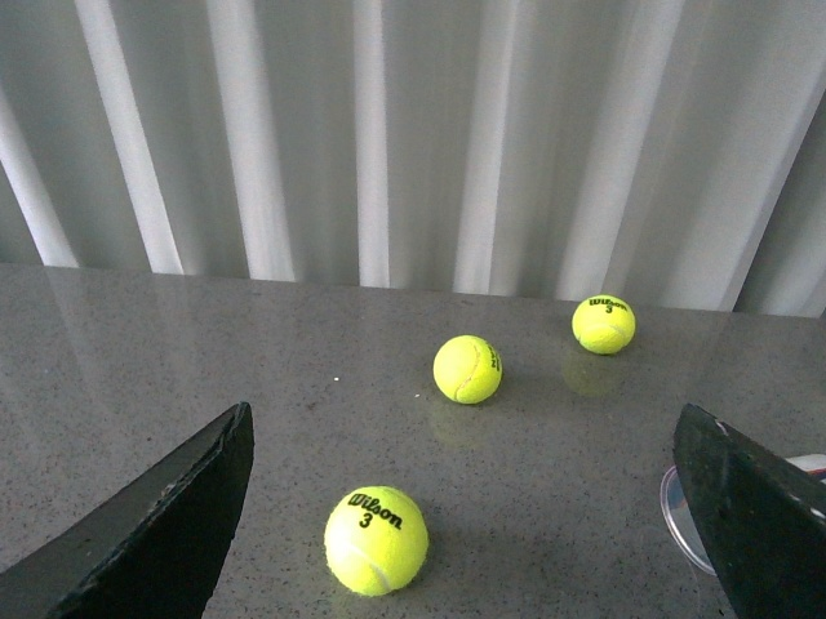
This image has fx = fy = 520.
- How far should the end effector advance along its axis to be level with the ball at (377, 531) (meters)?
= 0.131
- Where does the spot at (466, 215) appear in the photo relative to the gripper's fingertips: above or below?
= above
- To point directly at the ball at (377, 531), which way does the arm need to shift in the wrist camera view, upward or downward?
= down
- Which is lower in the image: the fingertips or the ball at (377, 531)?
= the ball at (377, 531)
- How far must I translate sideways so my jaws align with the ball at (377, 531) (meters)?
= left 0.030
